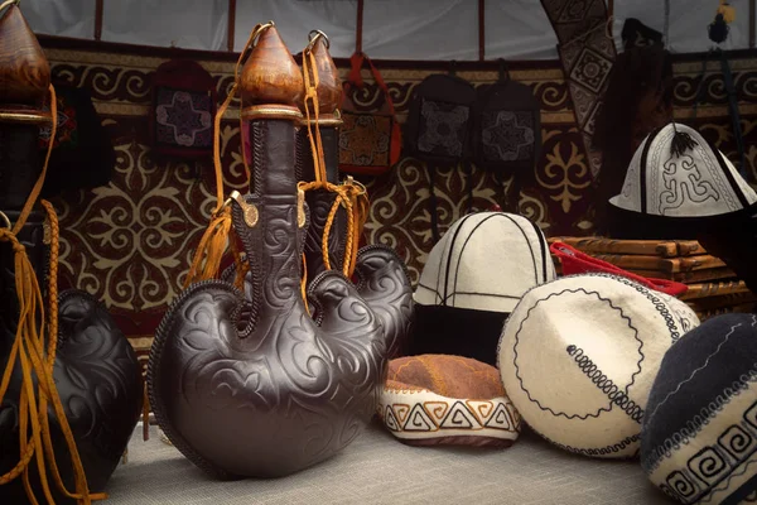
| camera-to-embossed leather vessel near (265, 330) distance | 108.7 centimetres |
| the embroidered brown hat near (447, 403) camera distance | 120.9 centimetres |
| depth diff the spot at pixel (328, 91) - the carved wooden cap near (270, 73) | 17.5 centimetres |
| camera-nearest of the spot at pixel (312, 357) and the spot at pixel (491, 388) | The spot at pixel (312, 357) |
